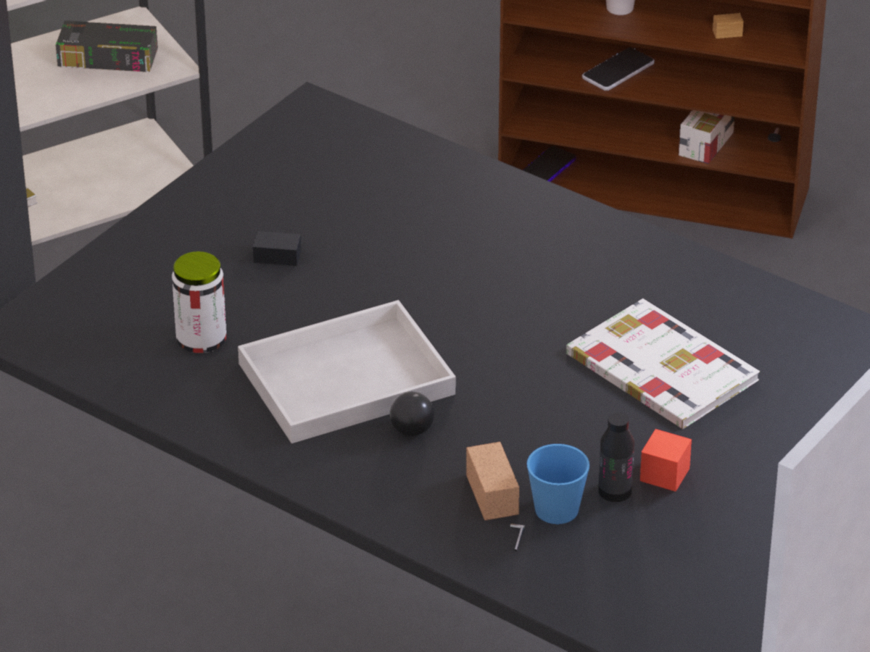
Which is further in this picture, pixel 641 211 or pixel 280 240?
pixel 641 211

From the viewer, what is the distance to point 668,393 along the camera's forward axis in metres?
4.652

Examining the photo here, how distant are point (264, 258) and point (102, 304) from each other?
10.80 inches

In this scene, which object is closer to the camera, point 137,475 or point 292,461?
point 292,461

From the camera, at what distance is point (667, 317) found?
4.796 meters

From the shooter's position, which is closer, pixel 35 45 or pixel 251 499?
pixel 251 499

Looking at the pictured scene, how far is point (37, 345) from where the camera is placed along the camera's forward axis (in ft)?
15.651

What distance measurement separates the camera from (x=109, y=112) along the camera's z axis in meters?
6.835

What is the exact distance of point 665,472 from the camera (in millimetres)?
4489

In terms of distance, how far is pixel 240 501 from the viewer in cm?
581.6

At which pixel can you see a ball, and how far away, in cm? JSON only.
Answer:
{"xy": [412, 414], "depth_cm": 455.6}

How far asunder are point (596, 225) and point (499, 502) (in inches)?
28.86

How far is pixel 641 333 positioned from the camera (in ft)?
15.634

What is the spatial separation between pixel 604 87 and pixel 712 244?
0.405 m

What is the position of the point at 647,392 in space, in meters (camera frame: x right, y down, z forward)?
(0.322, 0.101, 4.653)

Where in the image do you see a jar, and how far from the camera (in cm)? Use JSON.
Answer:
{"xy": [199, 302], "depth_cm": 468.6}

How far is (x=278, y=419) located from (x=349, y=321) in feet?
0.791

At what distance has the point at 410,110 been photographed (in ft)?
22.443

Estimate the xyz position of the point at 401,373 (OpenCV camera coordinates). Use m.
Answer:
(-0.052, 0.073, 4.712)
